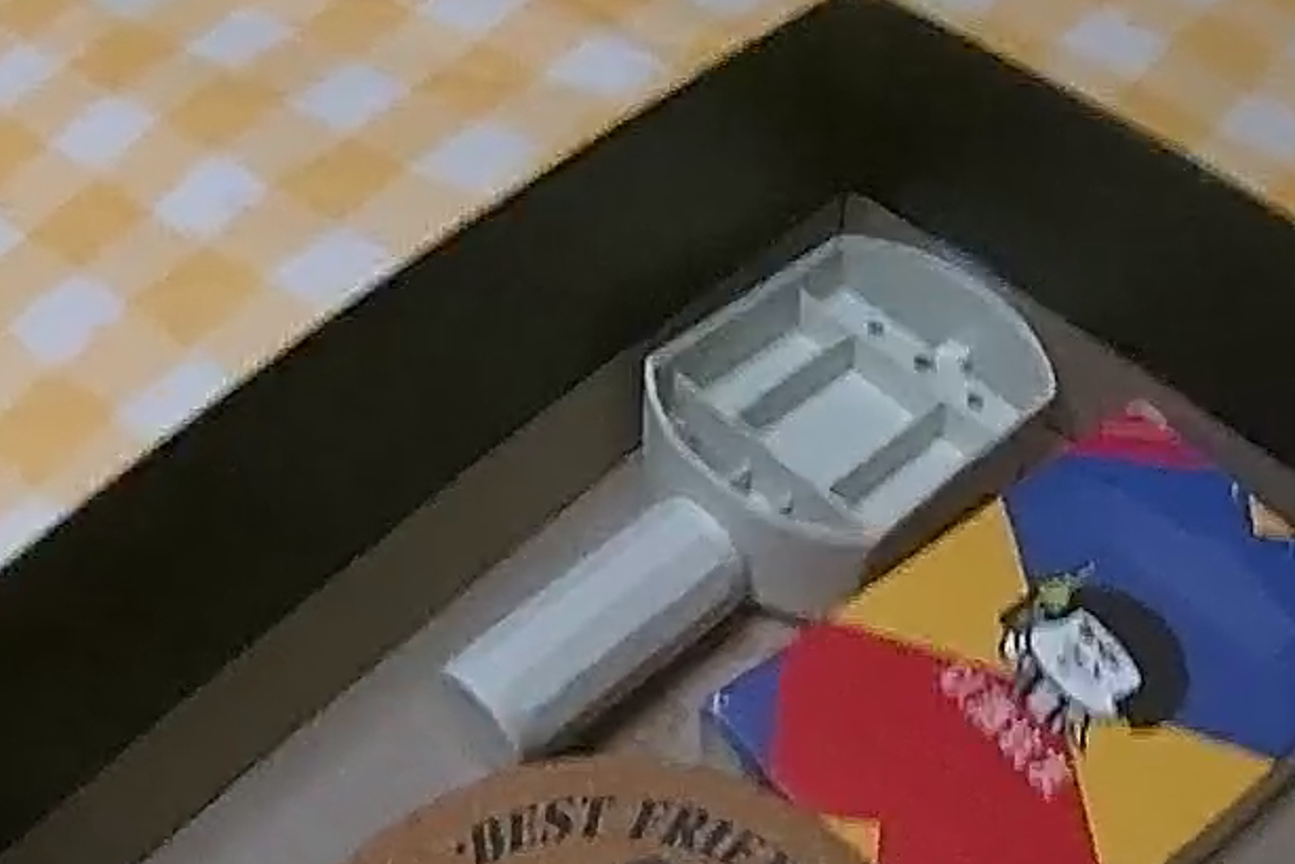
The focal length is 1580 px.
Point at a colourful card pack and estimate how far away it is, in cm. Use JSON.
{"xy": [1030, 721], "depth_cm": 21.3}
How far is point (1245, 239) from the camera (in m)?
0.212
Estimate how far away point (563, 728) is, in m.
0.227
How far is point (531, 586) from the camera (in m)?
0.244
